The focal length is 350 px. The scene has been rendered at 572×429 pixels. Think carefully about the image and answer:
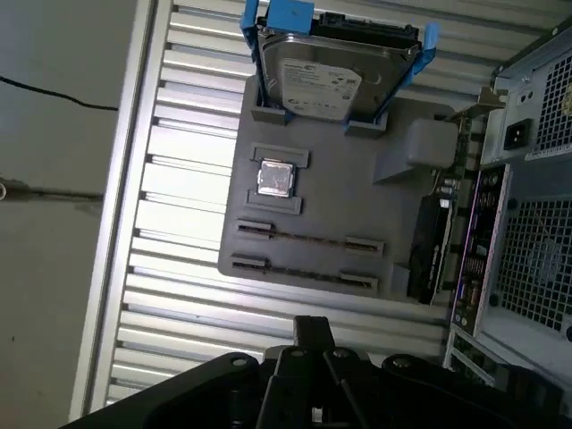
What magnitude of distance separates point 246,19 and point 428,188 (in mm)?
241

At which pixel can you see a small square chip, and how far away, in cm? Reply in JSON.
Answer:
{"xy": [275, 177], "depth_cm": 34.6}

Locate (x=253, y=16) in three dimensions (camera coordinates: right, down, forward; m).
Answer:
(-0.019, -0.118, 0.204)

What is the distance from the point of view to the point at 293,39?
0.214 meters

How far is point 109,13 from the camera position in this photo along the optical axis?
1165 millimetres

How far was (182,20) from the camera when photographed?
1.195 ft

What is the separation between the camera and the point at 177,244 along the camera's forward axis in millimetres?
368

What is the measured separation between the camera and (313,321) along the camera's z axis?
15.4cm

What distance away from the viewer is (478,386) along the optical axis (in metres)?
0.094

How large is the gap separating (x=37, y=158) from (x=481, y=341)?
1.363 metres

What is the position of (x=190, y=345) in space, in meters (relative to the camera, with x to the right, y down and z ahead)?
(-0.101, 0.133, 0.369)

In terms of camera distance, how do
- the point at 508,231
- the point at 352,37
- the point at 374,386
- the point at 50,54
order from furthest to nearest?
1. the point at 50,54
2. the point at 508,231
3. the point at 352,37
4. the point at 374,386

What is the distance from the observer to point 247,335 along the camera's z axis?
1.210 ft

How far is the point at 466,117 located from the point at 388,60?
0.100 m

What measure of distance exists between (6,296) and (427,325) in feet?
4.499

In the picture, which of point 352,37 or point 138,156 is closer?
point 352,37

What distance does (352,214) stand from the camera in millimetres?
357

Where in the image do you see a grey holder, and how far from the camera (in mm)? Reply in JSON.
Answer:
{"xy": [340, 179], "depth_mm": 357}
